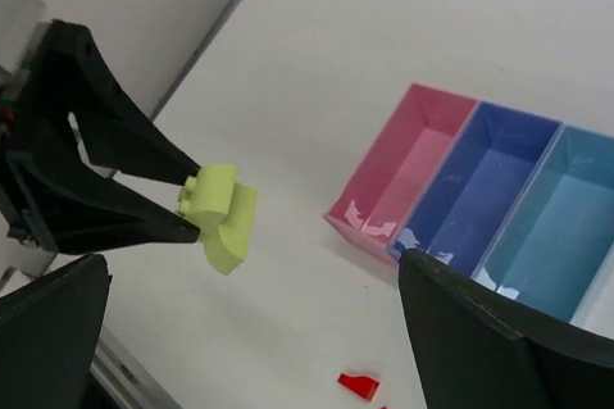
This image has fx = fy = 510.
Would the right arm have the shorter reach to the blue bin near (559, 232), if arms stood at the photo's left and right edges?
Yes.
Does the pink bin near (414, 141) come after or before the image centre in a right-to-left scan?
Before.
